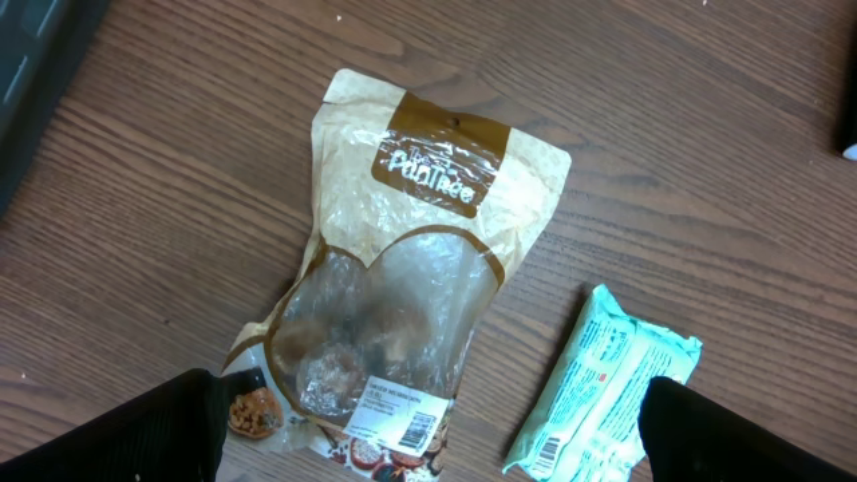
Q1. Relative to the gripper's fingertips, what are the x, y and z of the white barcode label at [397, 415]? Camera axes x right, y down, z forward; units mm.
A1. (-17, 61, 141)

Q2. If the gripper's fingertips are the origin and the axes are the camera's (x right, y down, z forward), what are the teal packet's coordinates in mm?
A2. (91, 88, 166)

